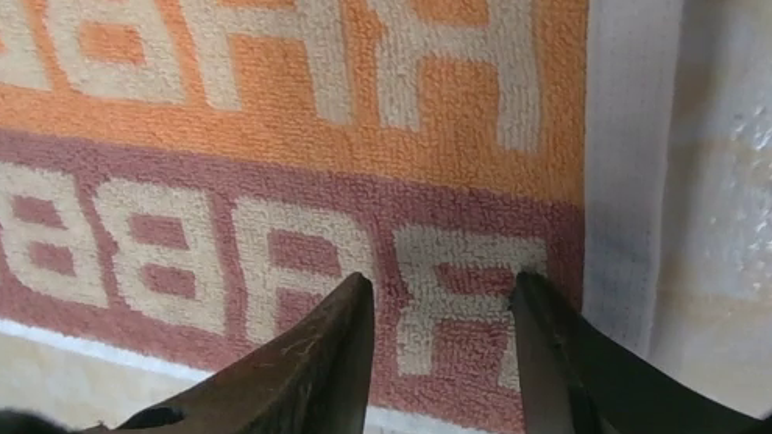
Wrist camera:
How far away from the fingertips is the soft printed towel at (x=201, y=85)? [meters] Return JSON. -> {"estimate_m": 0.070}
